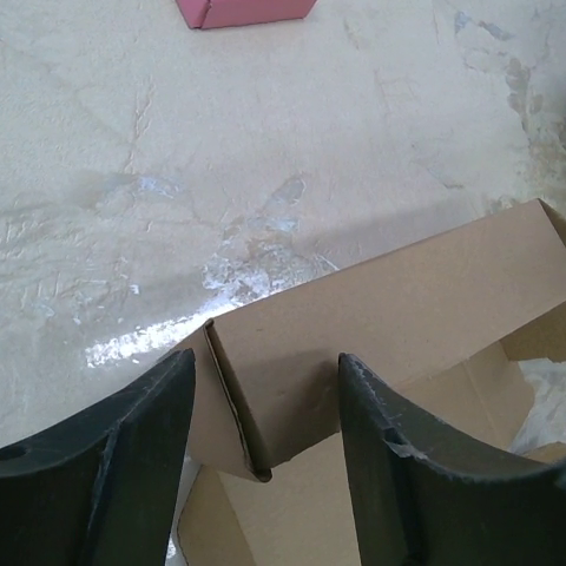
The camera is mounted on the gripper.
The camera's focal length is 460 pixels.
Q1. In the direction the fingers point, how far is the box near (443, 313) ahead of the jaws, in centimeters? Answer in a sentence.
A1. Along the gripper's pointing direction, the box near (443, 313) lies ahead of the fingertips by 3.1 centimeters.

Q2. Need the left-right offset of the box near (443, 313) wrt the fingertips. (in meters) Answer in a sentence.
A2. The left-right offset of the box near (443, 313) with respect to the end effector is 0.069 meters to the right.

